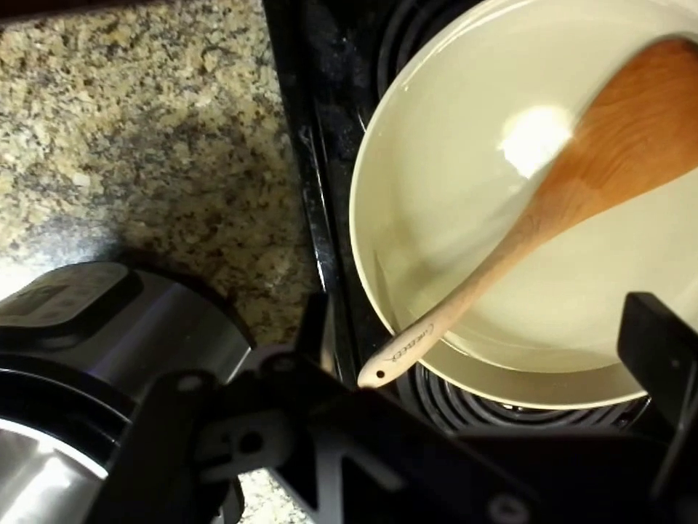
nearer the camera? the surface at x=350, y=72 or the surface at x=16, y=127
The closer one is the surface at x=350, y=72.
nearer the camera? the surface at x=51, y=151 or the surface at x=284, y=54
The closer one is the surface at x=284, y=54.
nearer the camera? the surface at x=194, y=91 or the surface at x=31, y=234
The closer one is the surface at x=194, y=91.
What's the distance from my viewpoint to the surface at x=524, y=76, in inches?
Estimated at 13.3 inches.
